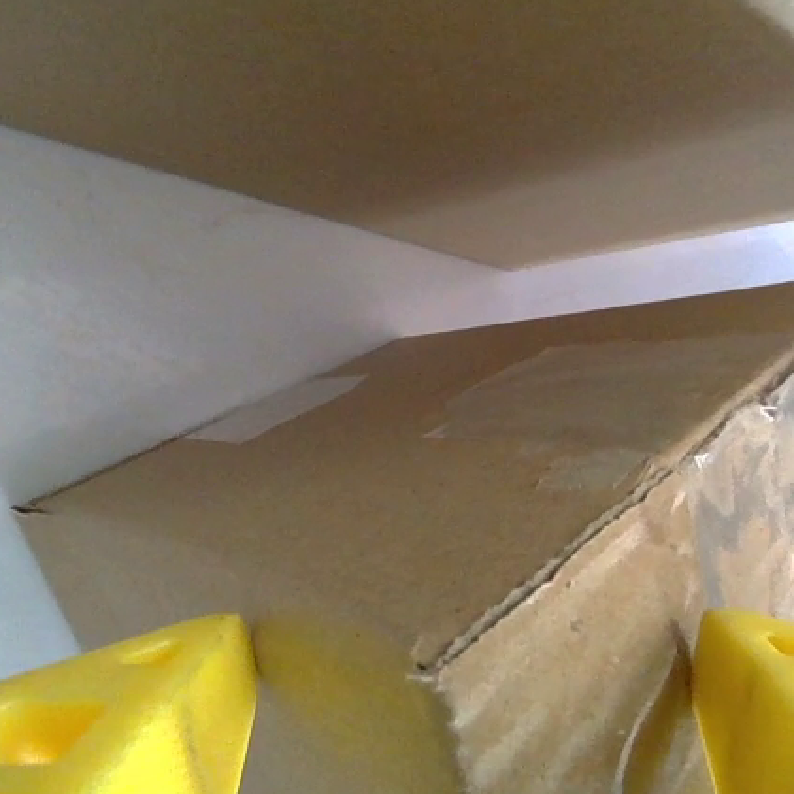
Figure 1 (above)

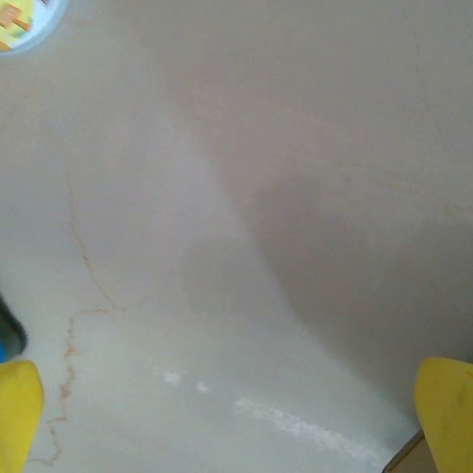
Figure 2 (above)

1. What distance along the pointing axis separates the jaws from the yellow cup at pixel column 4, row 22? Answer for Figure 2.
0.122 m
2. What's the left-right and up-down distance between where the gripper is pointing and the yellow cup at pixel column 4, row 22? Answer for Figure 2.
left by 0.097 m, up by 0.084 m
